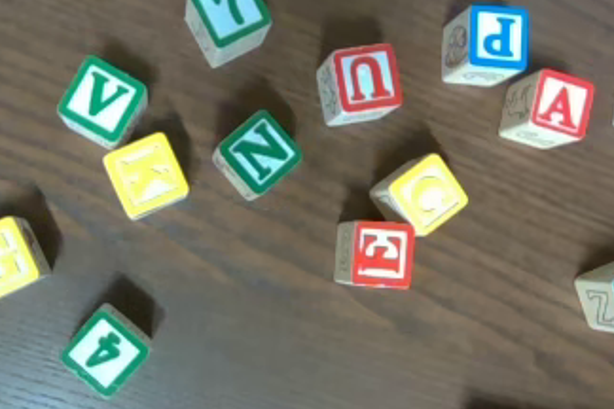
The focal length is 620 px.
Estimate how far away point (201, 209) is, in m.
0.308
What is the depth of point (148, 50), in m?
0.306
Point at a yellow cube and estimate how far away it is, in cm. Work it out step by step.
Location: (143, 163)
Edges: (133, 145), (160, 209)
Apparent size = sqrt((160 - 133)**2 + (209 - 145)**2) = 69 px
Physical size ~ 3.1 cm
Distance from the camera = focal length * physical size / apparent size = 620 * 3.1 / 69 = 27.9 cm
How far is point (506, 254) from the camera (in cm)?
32.7
